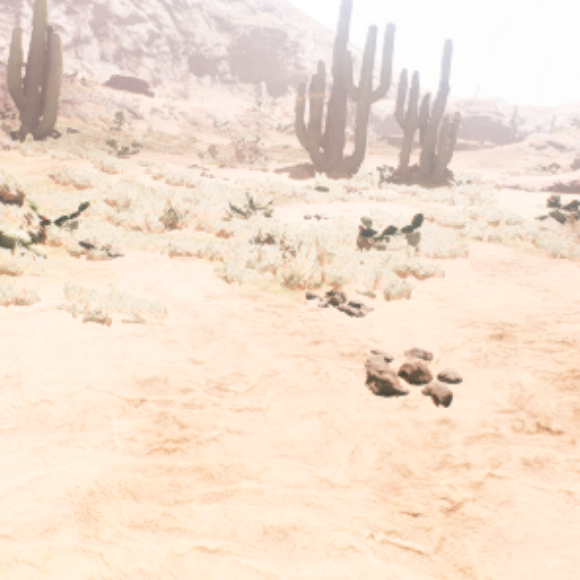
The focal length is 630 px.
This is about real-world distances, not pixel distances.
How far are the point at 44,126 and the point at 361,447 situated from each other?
16582 millimetres

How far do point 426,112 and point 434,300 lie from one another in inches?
518

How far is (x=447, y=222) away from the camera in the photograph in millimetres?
10444

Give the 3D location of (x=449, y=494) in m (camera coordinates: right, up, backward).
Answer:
(0.64, -0.83, -2.66)

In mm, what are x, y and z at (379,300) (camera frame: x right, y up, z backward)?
(767, -87, -5657)

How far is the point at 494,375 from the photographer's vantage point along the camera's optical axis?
13.5 ft

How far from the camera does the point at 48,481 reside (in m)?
2.15

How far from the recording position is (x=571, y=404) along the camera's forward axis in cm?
378

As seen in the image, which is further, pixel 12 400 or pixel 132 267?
pixel 132 267

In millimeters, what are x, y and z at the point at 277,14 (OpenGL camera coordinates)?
(-1361, 25818, -57964)

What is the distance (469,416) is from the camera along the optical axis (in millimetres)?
3459

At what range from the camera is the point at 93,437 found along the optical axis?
2720mm

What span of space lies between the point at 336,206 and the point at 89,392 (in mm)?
8337

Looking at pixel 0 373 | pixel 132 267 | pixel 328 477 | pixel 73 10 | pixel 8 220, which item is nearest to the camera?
pixel 328 477

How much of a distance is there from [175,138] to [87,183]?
1749 centimetres

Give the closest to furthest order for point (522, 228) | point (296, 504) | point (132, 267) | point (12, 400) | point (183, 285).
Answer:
point (296, 504) → point (12, 400) → point (183, 285) → point (132, 267) → point (522, 228)

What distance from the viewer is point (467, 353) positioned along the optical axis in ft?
14.7

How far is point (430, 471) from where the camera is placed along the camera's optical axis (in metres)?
2.86

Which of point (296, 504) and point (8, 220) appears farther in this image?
point (8, 220)

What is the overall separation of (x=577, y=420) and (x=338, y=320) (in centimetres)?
183

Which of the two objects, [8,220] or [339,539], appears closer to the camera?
[339,539]

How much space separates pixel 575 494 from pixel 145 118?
95.5ft

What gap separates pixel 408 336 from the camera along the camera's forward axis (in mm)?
4771
